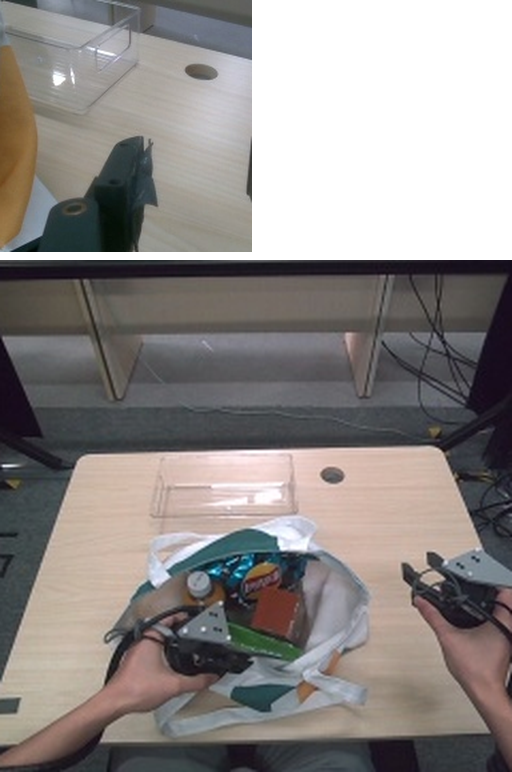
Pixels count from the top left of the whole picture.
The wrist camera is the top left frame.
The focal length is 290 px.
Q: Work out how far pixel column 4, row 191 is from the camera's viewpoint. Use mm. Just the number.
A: 234
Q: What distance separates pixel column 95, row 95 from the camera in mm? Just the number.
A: 368
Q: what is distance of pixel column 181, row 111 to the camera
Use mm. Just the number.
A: 348
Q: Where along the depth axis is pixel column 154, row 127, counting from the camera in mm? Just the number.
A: 324
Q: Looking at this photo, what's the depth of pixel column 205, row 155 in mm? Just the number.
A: 289
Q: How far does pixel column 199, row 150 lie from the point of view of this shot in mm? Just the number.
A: 295
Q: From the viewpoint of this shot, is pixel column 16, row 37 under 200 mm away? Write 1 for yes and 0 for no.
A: 0
